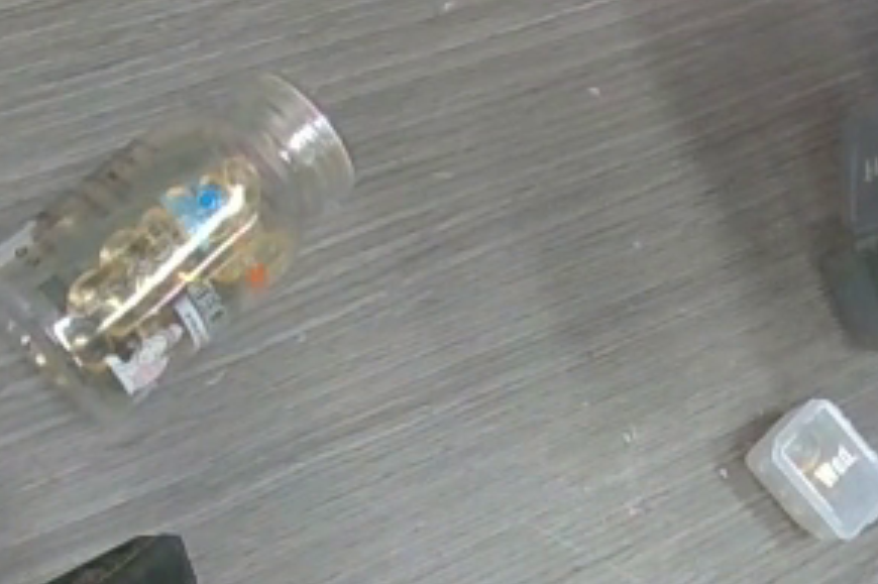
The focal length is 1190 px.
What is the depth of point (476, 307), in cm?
36.0
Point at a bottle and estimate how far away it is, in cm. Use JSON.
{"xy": [140, 267], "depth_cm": 28.3}
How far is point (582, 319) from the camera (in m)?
0.371
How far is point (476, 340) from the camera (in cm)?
35.9
